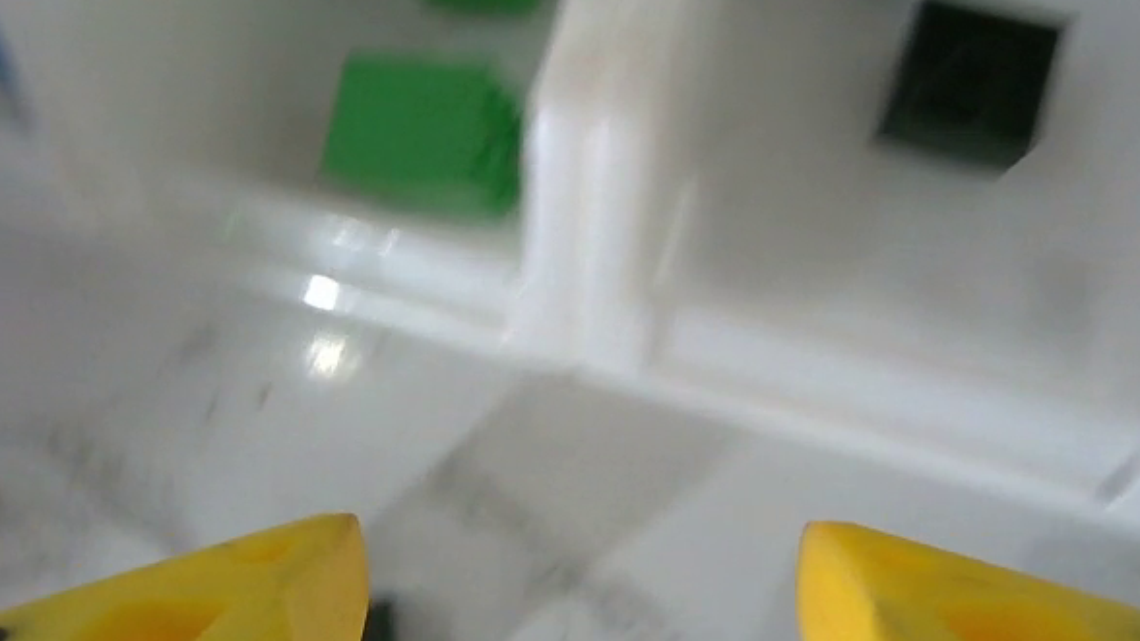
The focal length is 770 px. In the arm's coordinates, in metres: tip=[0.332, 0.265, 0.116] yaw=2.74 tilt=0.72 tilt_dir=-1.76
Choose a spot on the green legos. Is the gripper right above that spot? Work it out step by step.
Green legos: pixel (423, 132)
Where the gripper would land: (656, 518)
Offset right in the picture ~ -0.049 m
Offset up in the picture ~ 0.088 m
Picture right, in the arm's axes = (cos(yaw), sin(yaw)) = (cos(2.74), sin(2.74)) = (-0.920, 0.391)
Picture up, in the arm's axes = (-sin(yaw), cos(yaw)) = (-0.391, -0.920)
Move = offset right * picture right + offset up * picture up = -0.049 * (-0.920, 0.391) + 0.088 * (-0.391, -0.920) = (0.011, -0.100) m
Goal = tip + move = (0.332, 0.265) + (0.011, -0.100) = (0.343, 0.165) m
Distance to move = sqrt(0.011**2 + (-0.100)**2) = 0.101 m
Lined up (within 0.02 m)? 0.101 >= 0.02, so no
